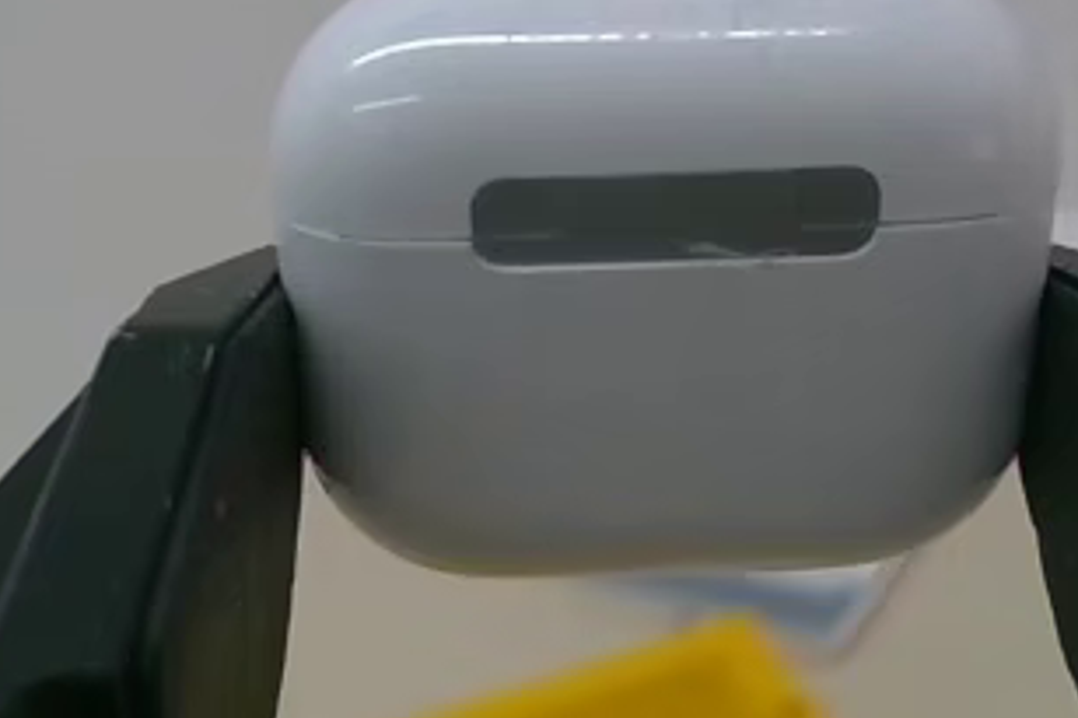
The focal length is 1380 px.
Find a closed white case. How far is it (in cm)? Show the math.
Location: (659, 250)
Endpoints: (285, 276), (1043, 247)
Span in pixels = sqrt((1043 - 285)**2 + (276 - 247)**2) = 759 px
True span ~ 4.7 cm
Depth = focal length * true span / span in pixels = 1380 * 4.7 / 759 = 8.5 cm
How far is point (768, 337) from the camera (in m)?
0.09
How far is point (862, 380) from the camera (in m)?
0.09
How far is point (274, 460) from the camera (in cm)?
8.4
